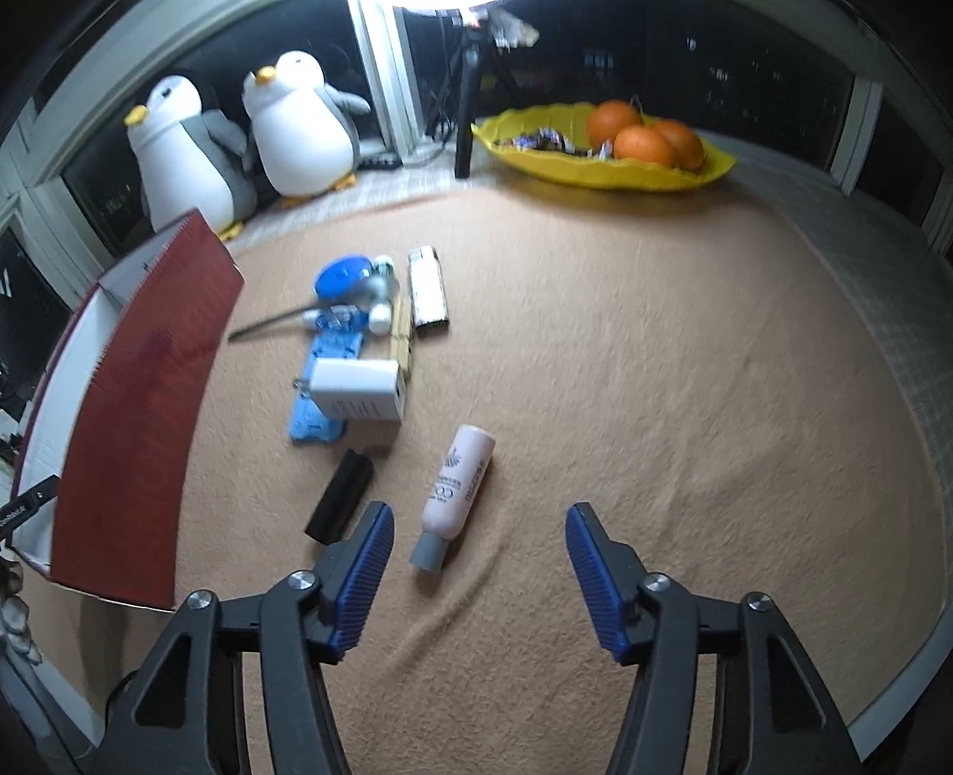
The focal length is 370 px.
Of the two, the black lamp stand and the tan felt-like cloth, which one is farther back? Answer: The black lamp stand
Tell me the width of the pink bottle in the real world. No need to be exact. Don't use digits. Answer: Two centimetres
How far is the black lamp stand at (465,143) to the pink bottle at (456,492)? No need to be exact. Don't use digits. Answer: Thirty-six centimetres
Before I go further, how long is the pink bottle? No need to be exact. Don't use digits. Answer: Seven centimetres
